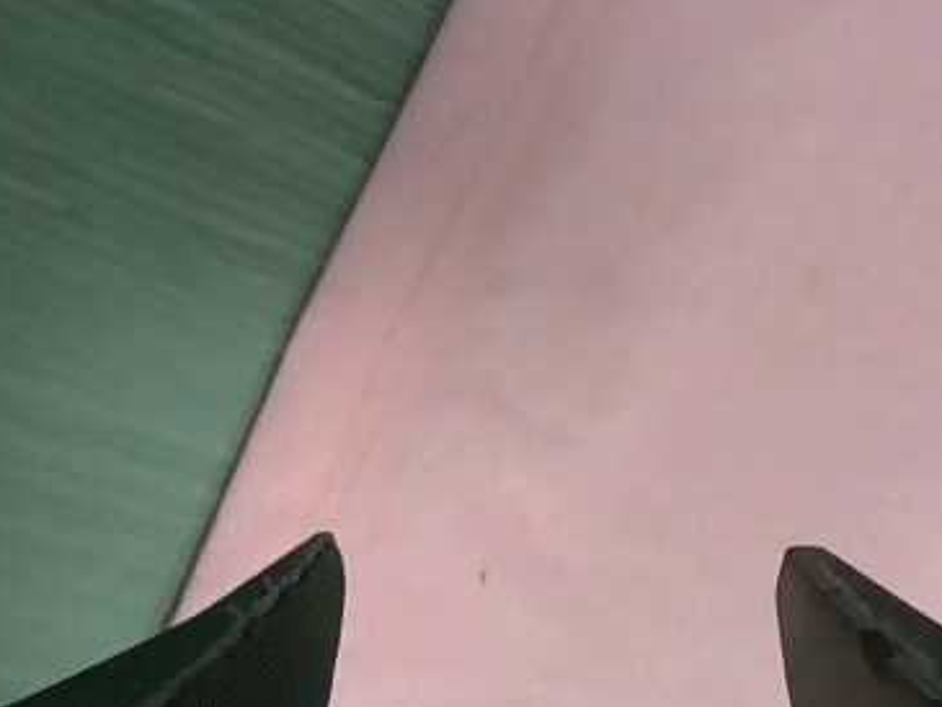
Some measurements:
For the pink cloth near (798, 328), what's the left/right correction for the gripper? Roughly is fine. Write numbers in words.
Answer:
Right two inches
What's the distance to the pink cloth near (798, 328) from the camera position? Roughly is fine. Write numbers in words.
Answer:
Nine inches
